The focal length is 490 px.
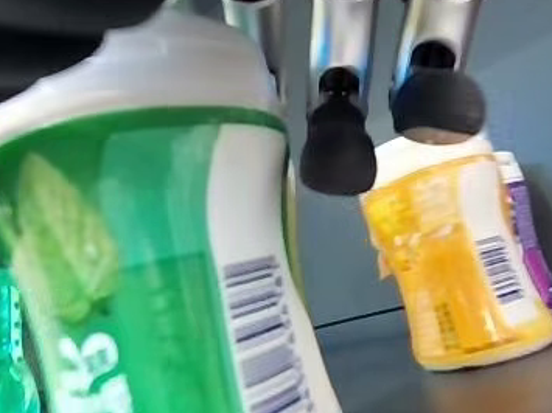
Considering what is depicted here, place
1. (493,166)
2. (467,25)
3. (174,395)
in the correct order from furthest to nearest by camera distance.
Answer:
(493,166) → (467,25) → (174,395)

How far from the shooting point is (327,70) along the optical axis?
0.120m

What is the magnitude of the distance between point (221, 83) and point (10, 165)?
1.41 inches

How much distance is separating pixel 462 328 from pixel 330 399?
118 millimetres

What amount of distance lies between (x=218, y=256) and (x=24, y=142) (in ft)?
0.115

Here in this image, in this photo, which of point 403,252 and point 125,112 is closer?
point 125,112

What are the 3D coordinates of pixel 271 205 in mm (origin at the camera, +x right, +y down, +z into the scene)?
(-1, 0, 88)

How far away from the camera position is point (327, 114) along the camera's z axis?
118 millimetres

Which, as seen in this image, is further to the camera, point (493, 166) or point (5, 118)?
point (493, 166)

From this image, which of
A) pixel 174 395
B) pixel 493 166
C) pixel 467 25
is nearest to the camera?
pixel 174 395

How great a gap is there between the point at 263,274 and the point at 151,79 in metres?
0.036

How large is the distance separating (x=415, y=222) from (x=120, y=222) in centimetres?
14.6

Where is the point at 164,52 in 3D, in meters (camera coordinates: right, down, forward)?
(-0.018, -0.025, 0.079)

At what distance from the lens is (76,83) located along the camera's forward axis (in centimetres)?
7.6

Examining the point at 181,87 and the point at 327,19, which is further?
the point at 327,19

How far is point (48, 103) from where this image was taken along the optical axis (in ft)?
0.251

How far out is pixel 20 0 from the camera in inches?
2.05

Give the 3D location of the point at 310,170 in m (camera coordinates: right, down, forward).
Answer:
(0.008, -0.009, 0.115)

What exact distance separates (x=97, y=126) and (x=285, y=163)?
3.5 cm

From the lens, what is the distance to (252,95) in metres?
0.086

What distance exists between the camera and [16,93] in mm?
63

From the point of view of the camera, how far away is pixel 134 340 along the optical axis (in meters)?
0.074

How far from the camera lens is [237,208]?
81 mm
